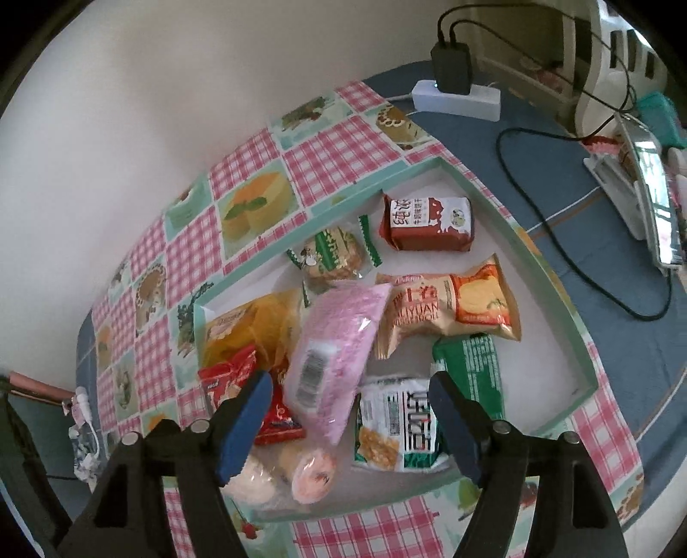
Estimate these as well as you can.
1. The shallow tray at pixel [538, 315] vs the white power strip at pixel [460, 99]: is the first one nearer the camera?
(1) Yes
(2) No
(1)
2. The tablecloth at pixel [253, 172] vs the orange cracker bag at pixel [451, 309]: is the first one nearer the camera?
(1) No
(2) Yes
(1)
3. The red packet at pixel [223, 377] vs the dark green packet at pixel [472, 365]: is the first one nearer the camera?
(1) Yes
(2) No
(2)
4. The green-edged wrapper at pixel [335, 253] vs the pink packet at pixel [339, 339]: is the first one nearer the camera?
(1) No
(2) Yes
(1)
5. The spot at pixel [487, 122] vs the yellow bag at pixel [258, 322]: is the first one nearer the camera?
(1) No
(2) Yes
(1)
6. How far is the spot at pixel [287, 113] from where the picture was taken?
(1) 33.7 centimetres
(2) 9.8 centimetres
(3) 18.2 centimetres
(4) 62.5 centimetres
(1)
